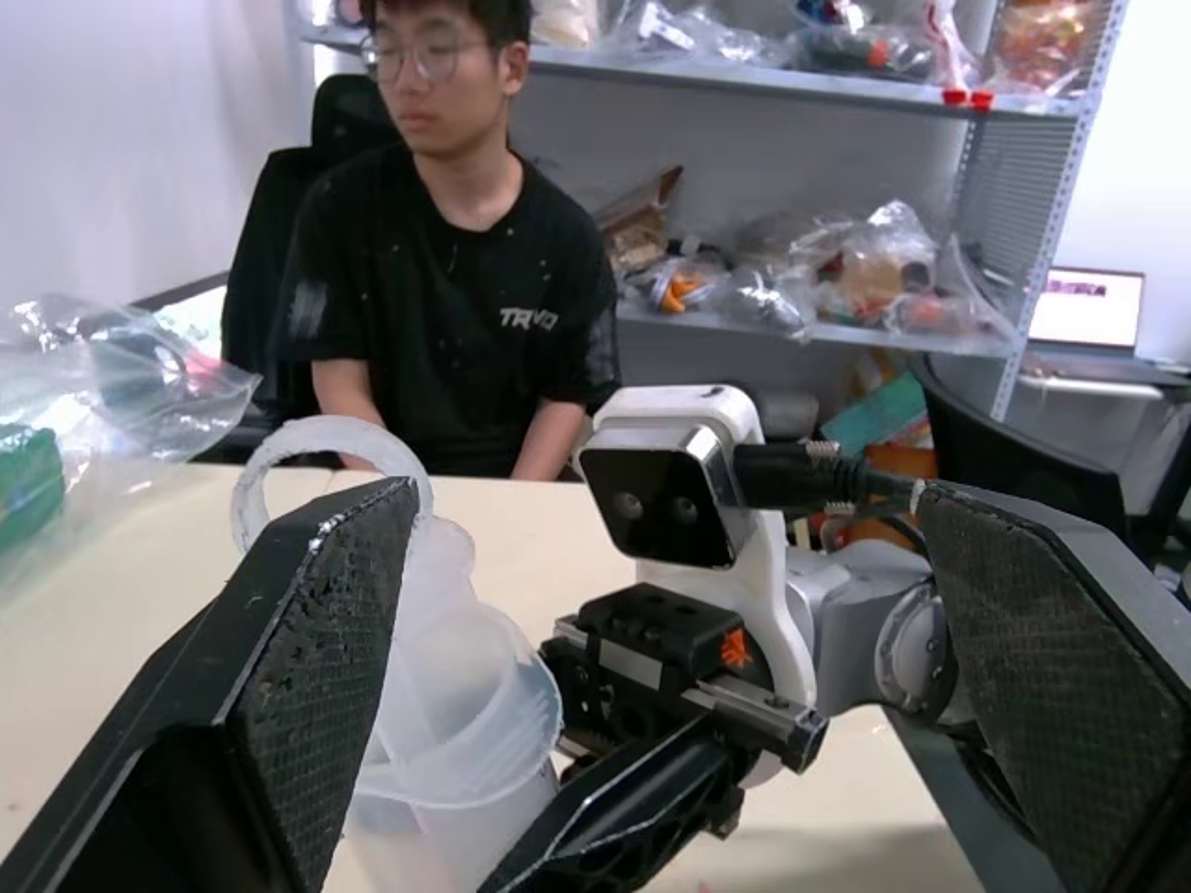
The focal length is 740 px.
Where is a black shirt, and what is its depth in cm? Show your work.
Location: (473, 326)
Edges: (376, 400), (548, 180)
Size in pixels = √((548 - 376)² + (400 - 180)²) = 279 px
Physical size ≈ 35.8 cm
Distance from the camera = focal length · physical size / size in pixels = 740 · 35.8 / 279 = 95.0 cm
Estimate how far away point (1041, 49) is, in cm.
130.5
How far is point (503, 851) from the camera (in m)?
0.131
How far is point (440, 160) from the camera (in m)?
0.857
